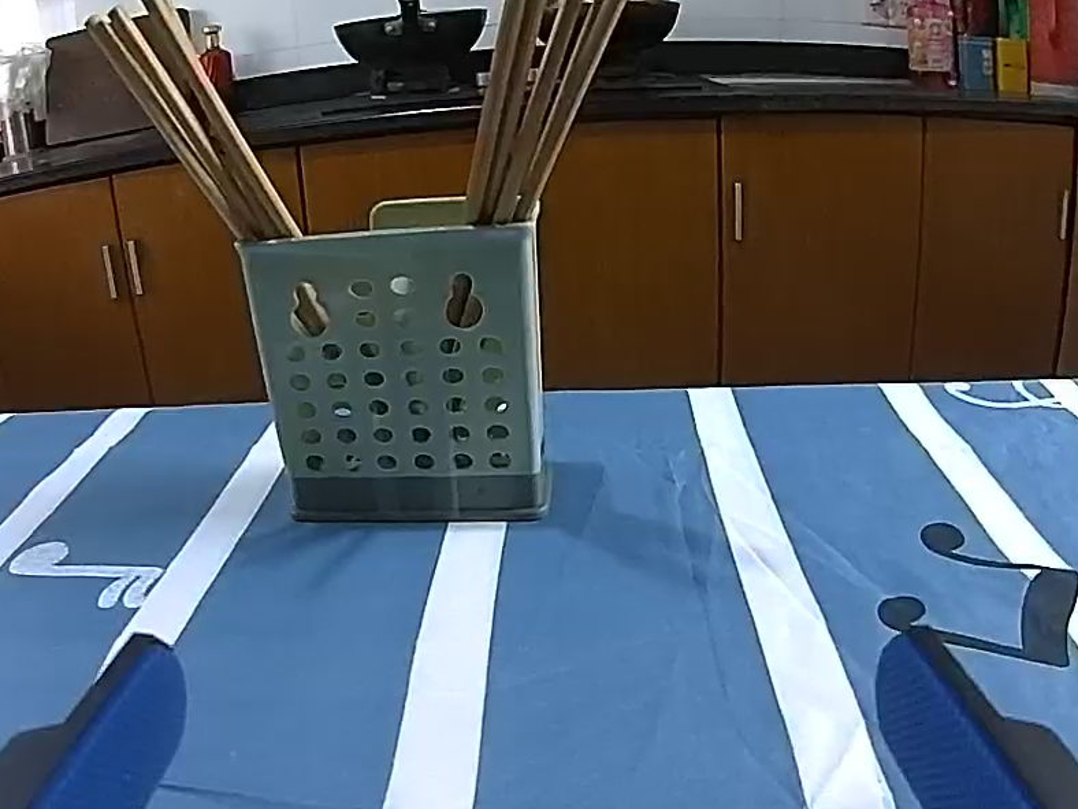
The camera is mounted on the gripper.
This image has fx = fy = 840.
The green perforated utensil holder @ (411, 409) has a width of 12.6 centimetres.
